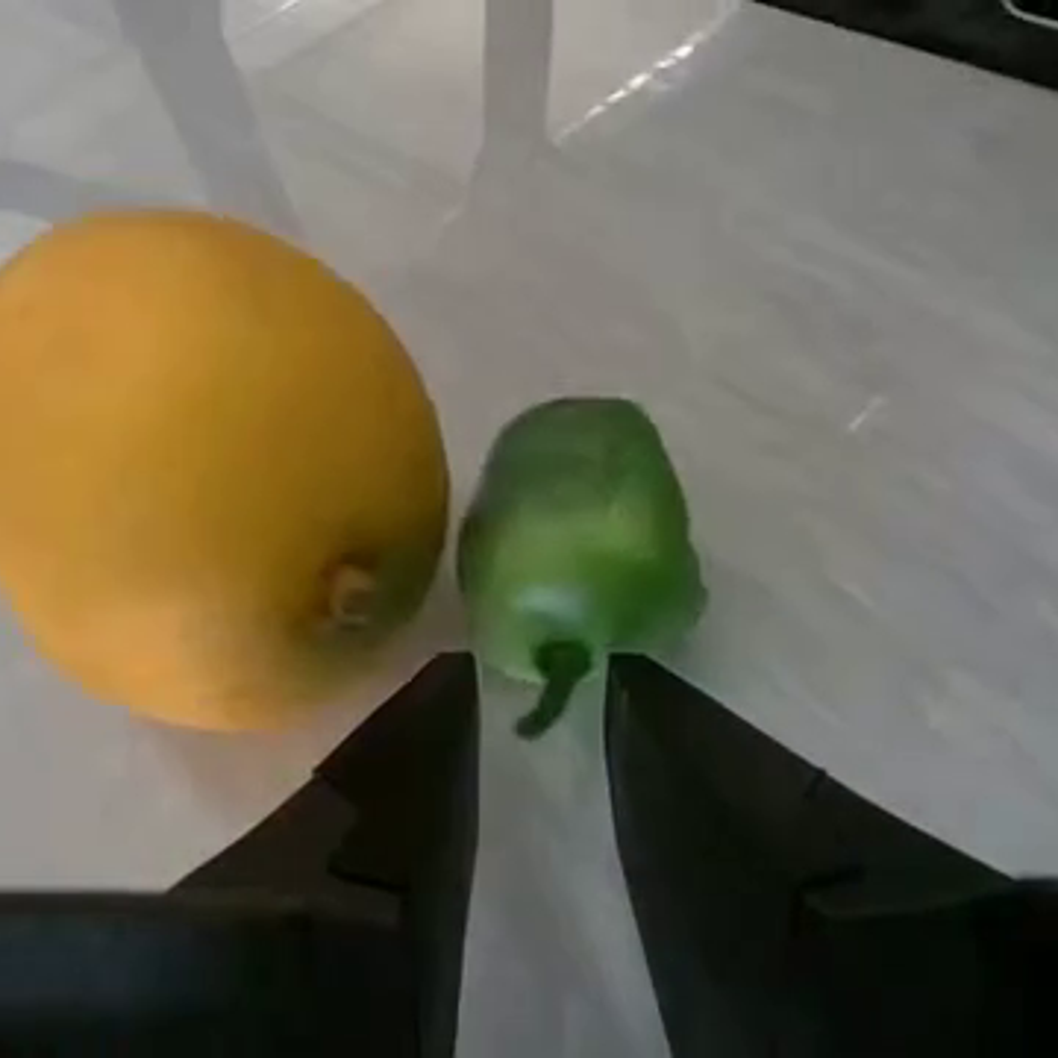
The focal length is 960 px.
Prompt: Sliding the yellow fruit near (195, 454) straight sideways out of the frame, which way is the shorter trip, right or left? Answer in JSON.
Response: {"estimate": "left"}

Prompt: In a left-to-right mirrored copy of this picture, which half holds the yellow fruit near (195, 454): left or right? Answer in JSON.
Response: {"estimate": "right"}

